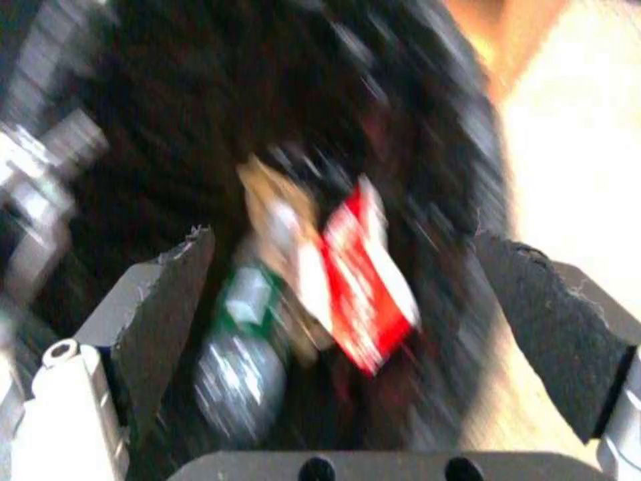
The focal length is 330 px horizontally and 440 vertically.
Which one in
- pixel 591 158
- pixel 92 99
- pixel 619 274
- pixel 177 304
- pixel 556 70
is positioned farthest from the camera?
pixel 556 70

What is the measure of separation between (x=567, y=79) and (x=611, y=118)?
0.087m

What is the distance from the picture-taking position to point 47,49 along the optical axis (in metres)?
0.169

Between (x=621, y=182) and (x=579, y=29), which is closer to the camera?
(x=621, y=182)

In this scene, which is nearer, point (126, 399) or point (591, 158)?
point (126, 399)

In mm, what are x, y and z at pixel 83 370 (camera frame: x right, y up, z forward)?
(-46, -19, 63)

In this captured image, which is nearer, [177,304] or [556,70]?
[177,304]

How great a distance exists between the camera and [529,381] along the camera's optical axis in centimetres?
36.3

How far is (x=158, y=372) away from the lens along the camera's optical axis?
0.084 meters

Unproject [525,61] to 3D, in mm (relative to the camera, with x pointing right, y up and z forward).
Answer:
(319, 210, 505)

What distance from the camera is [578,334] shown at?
0.261ft

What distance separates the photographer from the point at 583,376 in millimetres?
78

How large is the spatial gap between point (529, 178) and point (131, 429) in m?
0.544

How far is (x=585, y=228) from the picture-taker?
426mm

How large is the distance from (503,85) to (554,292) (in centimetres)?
48.2

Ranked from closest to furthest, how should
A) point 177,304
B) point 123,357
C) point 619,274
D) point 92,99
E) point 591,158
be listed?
point 123,357, point 177,304, point 92,99, point 619,274, point 591,158

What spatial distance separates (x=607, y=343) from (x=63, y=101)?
24.1 cm

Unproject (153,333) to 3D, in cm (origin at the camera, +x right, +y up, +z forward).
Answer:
(-4.2, -1.8, 8.2)

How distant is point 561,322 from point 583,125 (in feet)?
1.826

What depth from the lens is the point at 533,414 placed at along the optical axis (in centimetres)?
34.9

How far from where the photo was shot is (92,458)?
0.054 m

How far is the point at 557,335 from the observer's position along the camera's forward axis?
8.6 cm

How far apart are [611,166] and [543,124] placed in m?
0.101
